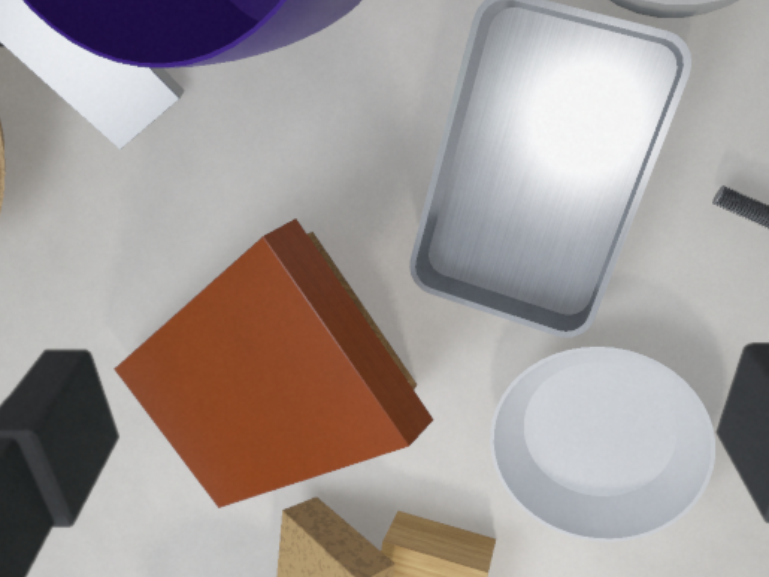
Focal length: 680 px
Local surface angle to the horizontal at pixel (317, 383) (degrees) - 22°
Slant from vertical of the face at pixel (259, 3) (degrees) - 90°
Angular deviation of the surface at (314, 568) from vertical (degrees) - 59°
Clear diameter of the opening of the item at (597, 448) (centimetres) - 11.1 centimetres
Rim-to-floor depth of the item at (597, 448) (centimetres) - 2.1 centimetres
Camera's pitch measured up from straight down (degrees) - 23°
